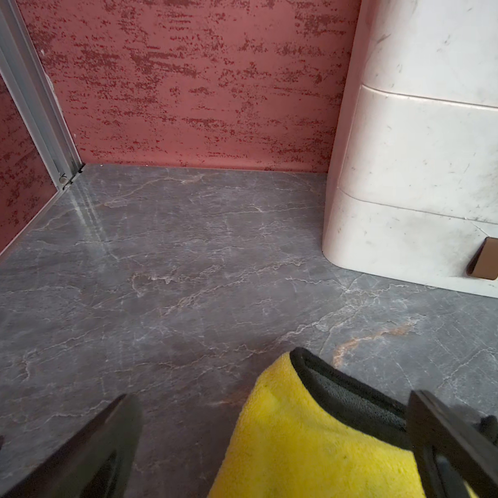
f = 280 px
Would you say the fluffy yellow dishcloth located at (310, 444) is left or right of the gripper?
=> right
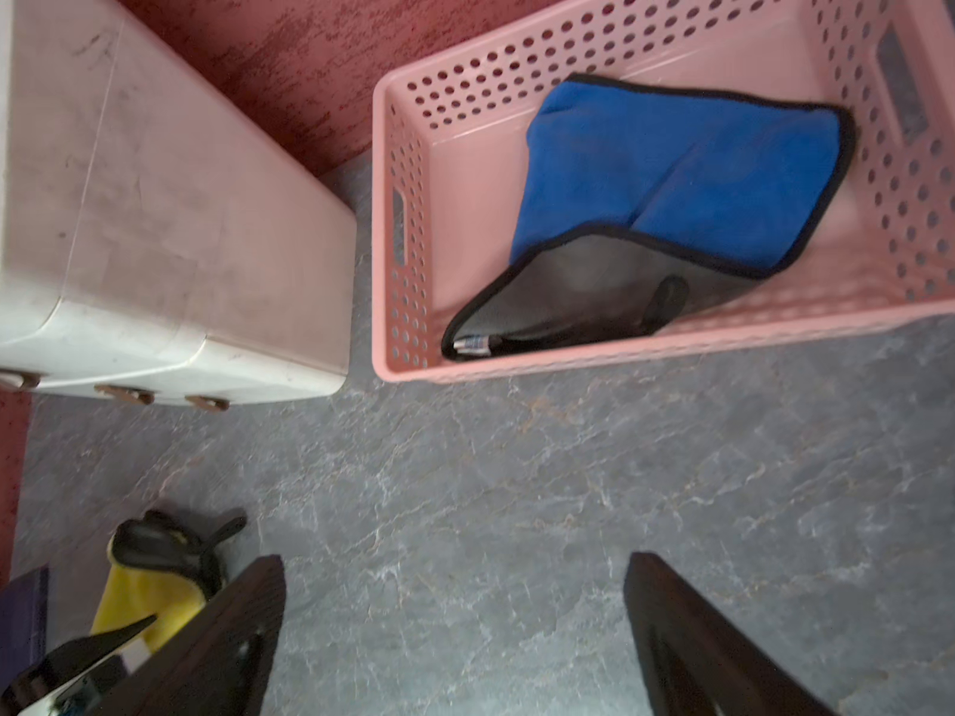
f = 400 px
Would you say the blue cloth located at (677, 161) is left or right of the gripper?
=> right
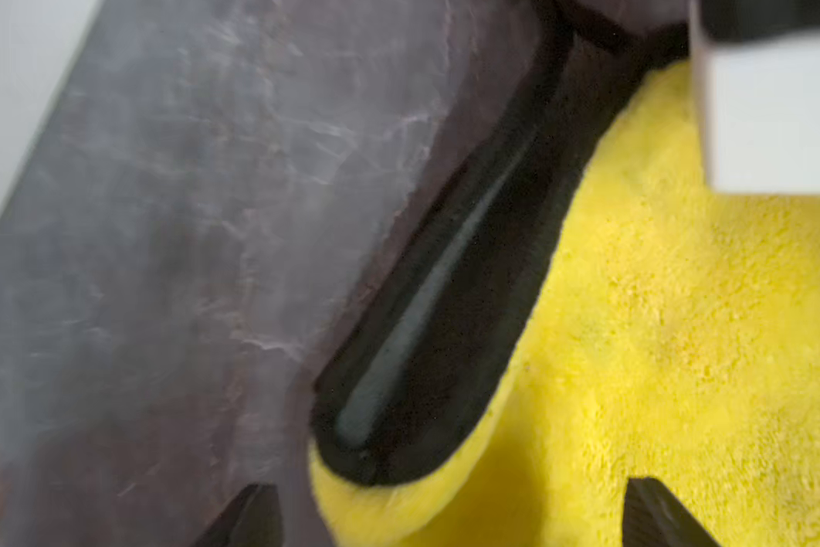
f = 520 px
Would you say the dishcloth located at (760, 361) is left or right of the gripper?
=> right
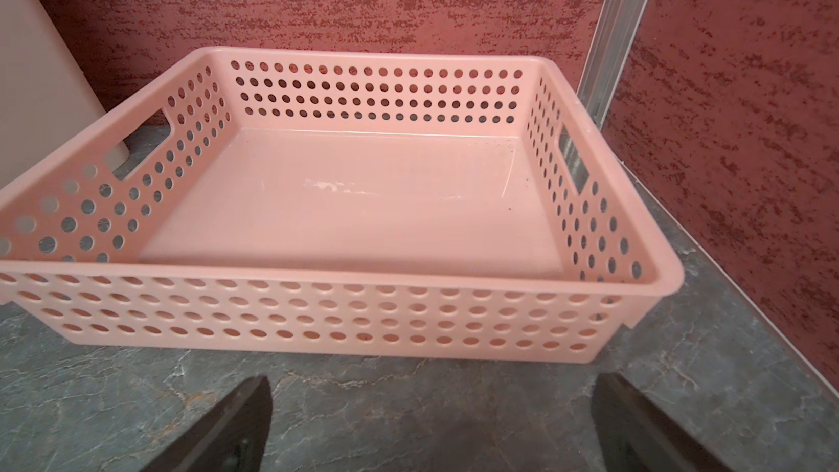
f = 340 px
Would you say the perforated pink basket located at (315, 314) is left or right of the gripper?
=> left
